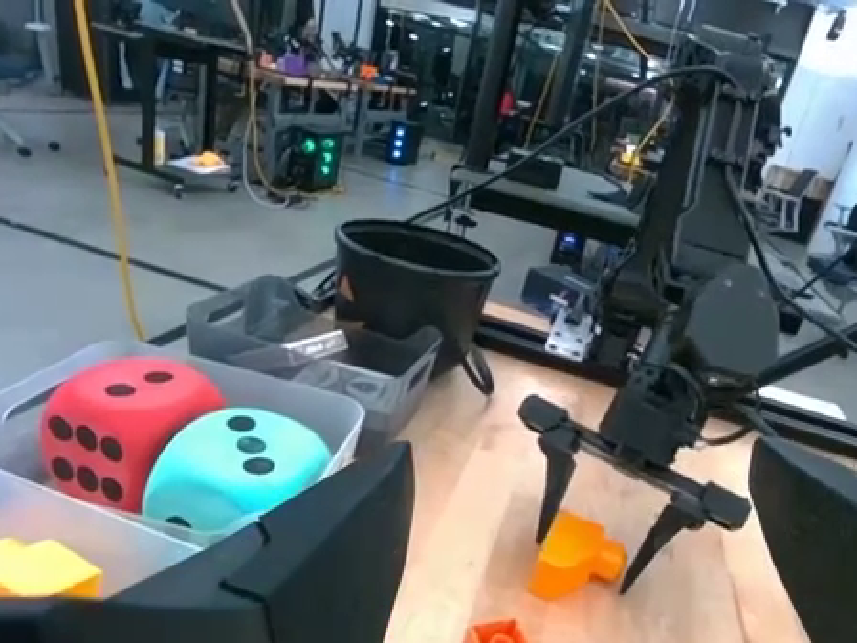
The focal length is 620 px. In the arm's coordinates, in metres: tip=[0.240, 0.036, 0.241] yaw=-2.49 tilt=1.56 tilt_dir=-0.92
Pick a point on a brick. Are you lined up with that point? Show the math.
Brick: pixel (578, 552)
Going straight down, the gripper lands: below the picture
Gap right in the picture ≈ 0.081 m
Gap up in the picture ≈ 0.263 m
Picture right, in the arm's axes = (cos(yaw), sin(yaw)) = (cos(-2.49), sin(-2.49)) = (-0.795, -0.606)
Picture up, in the arm's axes = (-sin(yaw), cos(yaw)) = (0.606, -0.795)
Move = gap right · picture right + gap up · picture up = 0.081 · (-0.795, -0.606) + 0.263 · (0.606, -0.795) = (0.095, -0.258) m
New position = tip + move = (0.240, 0.036) + (0.095, -0.258) = (0.335, -0.222) m
Length of the move = √(0.095² + (-0.258)²) = 0.275 m
Lined up (within 0.02 m)? 0.275 ≥ 0.02, so no
